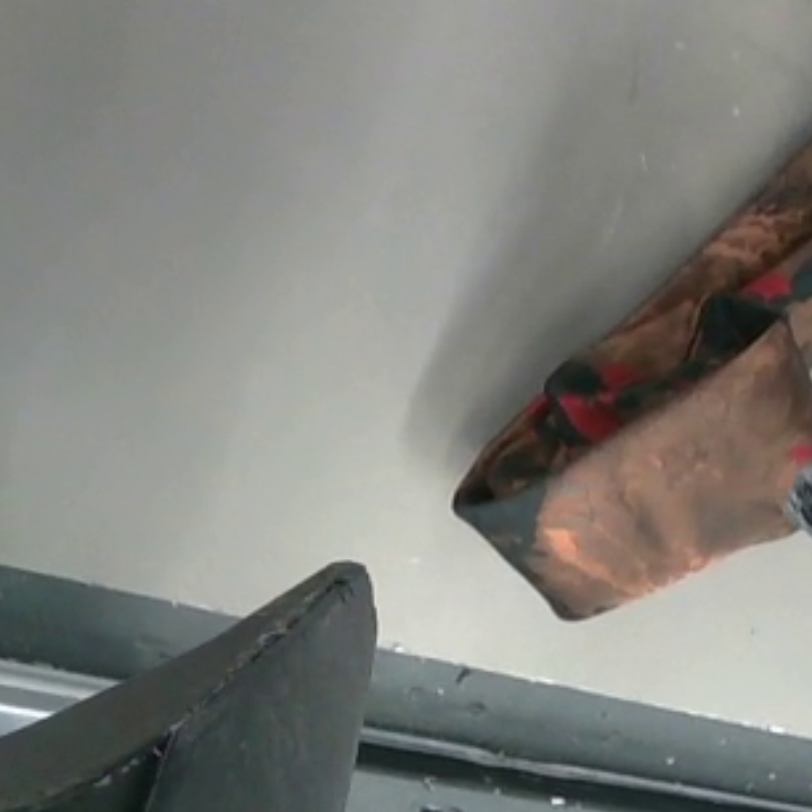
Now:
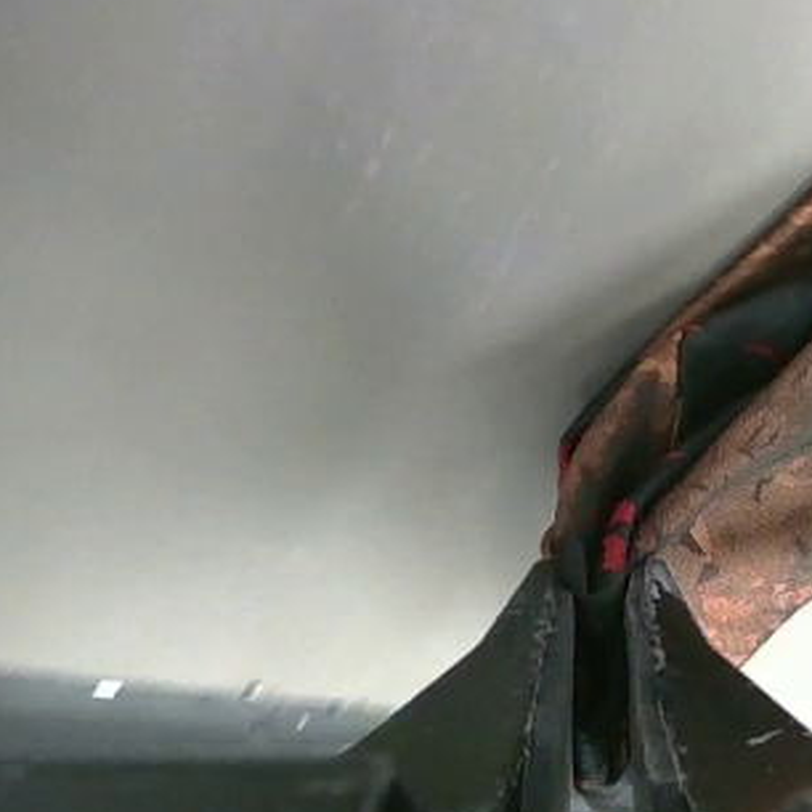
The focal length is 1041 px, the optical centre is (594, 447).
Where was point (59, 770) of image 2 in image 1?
on the gripper
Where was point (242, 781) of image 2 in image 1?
on the gripper
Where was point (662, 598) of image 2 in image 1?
on the gripper
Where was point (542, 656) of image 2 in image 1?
on the gripper
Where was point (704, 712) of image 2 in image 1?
on the gripper
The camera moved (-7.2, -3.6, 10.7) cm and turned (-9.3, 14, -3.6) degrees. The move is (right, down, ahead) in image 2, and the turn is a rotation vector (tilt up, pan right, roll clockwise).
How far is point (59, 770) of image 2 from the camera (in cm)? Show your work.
Match in image 1: it moves with the camera, so can't triangulate
Depth by eye ~ 3.5 cm
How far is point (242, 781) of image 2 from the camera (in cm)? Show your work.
Match in image 1: it moves with the camera, so can't triangulate
Depth by eye ~ 3.4 cm
